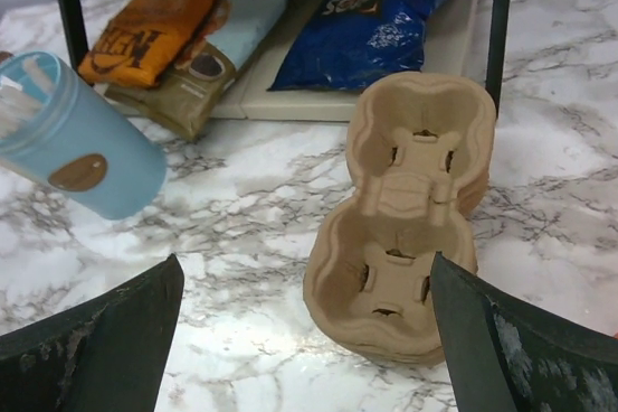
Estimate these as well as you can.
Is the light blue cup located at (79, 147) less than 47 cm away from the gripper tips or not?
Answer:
yep
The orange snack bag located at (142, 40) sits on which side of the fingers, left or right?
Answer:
left
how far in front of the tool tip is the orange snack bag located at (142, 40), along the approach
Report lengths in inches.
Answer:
15.1
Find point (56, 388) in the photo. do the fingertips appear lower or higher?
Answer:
higher
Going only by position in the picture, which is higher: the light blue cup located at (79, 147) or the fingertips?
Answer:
the light blue cup located at (79, 147)
